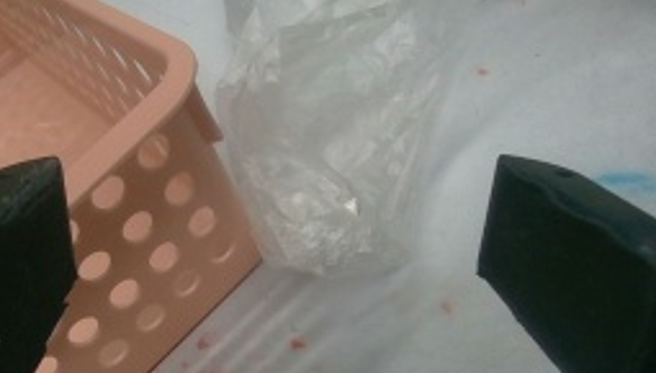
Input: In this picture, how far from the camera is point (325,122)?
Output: 22.8 centimetres
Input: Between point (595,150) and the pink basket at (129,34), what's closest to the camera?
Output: the pink basket at (129,34)
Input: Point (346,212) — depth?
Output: 19.7 centimetres
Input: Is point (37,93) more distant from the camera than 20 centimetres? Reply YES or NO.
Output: YES
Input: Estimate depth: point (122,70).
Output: 17.4 centimetres
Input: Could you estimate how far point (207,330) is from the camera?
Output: 17.9 centimetres
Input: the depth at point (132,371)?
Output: 16.6 centimetres
